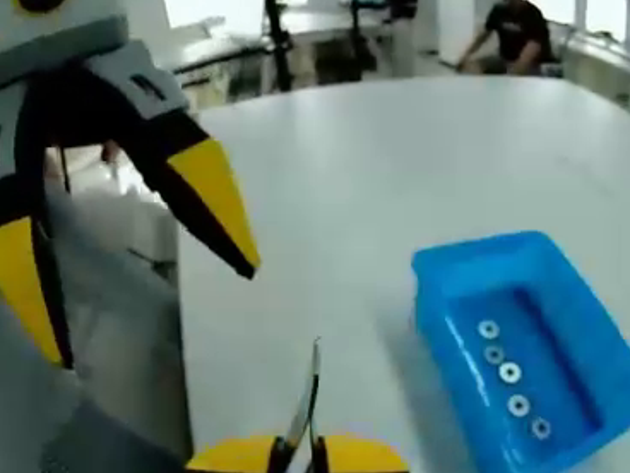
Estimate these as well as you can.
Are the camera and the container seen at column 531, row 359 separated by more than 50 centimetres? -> no
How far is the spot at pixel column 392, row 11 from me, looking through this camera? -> about 187.7 centimetres
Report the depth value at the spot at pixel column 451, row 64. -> about 365.8 centimetres
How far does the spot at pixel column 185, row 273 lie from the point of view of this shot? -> about 32.4 centimetres
